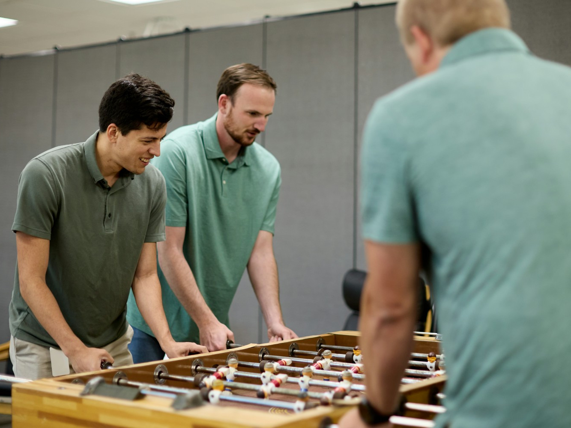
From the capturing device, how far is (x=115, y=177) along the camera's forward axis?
87.4 inches

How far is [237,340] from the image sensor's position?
15.6ft

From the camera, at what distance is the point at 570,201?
2.81 feet

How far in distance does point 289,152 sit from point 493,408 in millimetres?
3862

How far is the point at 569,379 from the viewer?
0.85 metres

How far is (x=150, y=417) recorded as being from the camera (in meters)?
1.25

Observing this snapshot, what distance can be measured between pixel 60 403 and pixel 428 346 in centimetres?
127

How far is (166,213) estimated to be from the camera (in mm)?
2563

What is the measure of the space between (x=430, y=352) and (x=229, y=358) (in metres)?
0.71

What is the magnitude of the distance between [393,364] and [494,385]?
16 centimetres

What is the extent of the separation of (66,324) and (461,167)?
1495 millimetres

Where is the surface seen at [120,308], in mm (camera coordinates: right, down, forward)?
(-591, 339, 2305)

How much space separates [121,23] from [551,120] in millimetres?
6257

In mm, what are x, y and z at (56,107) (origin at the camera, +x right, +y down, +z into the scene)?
(-2040, -952, 5731)

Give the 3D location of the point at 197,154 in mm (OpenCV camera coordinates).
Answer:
(-366, -249, 2673)

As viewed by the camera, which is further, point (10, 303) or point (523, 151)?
point (10, 303)

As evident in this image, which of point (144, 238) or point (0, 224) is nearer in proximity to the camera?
point (144, 238)

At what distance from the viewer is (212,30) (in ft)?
16.2

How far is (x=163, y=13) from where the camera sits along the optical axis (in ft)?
20.2

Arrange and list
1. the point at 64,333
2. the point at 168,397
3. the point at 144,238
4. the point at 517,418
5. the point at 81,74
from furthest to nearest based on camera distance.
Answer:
the point at 81,74, the point at 144,238, the point at 64,333, the point at 168,397, the point at 517,418

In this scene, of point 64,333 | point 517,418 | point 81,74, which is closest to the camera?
point 517,418

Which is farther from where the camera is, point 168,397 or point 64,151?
point 64,151

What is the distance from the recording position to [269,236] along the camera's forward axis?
2894 millimetres
